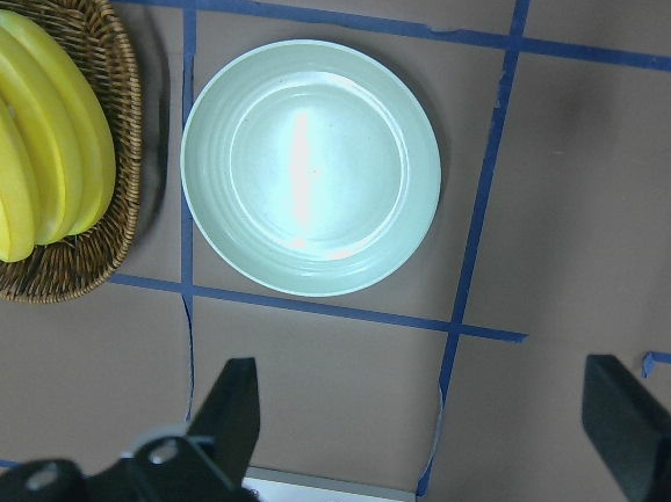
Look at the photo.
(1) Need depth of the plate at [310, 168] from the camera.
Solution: 42.2 centimeters
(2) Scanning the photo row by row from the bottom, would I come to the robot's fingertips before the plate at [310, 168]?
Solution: yes
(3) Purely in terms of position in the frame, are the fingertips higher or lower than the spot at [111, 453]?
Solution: higher
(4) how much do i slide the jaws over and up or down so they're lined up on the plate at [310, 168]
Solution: left 7.2 centimeters, up 3.6 centimeters
